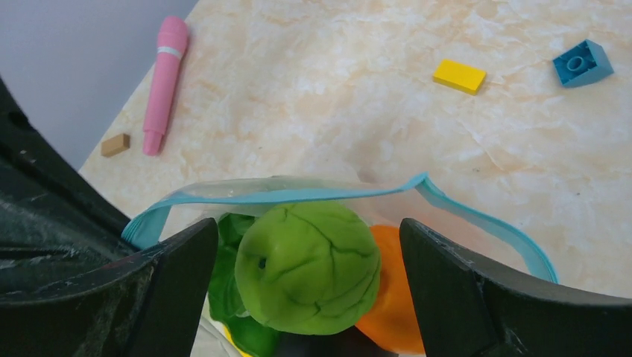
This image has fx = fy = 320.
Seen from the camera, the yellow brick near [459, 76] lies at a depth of 352 millimetres.
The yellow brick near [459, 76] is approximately 28 millimetres in width.
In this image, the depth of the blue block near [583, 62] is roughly 302 millimetres.
